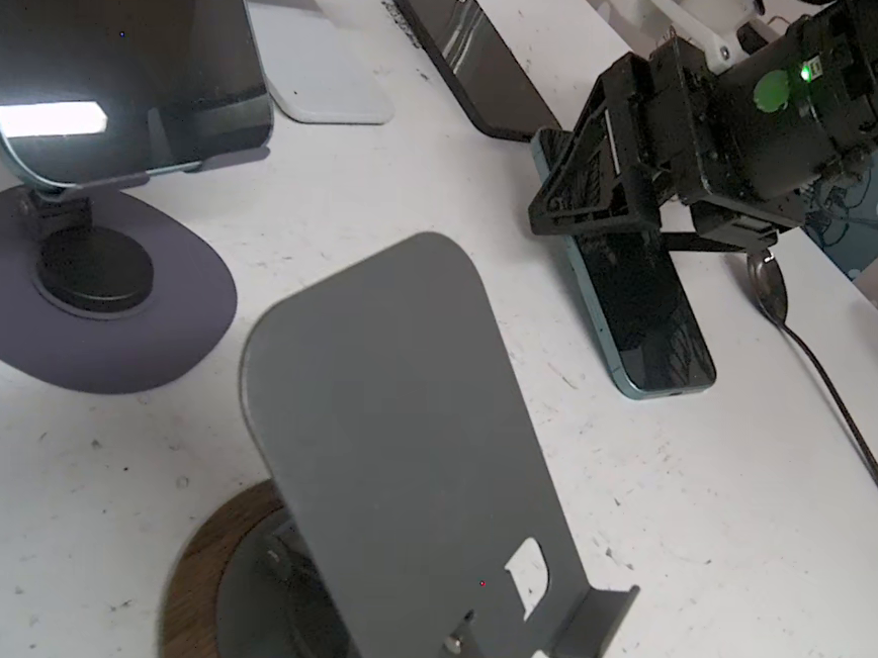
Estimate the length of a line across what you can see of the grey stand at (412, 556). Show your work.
True size: about 9.3 cm
Edge pixels: (220, 654), (553, 486)
Size in pixels = sqrt((553 - 220)^2 + (654 - 486)^2) = 373 px
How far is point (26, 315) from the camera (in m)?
0.20
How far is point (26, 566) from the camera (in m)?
0.17
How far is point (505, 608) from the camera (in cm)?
15.4
